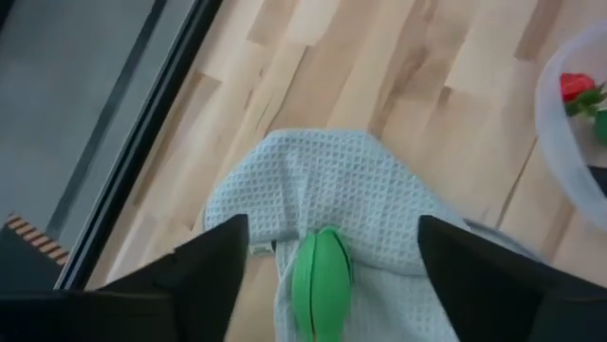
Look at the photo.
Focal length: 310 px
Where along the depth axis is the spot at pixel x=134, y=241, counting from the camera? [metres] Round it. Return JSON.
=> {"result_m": 0.38}
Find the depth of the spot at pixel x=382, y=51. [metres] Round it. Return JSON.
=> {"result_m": 0.34}
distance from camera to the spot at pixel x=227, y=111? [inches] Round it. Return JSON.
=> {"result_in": 15}
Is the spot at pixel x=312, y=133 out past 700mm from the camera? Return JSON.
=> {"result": false}
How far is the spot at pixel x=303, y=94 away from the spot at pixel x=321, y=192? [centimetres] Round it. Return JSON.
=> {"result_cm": 14}
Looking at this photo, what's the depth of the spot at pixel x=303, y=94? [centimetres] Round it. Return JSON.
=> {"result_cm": 36}
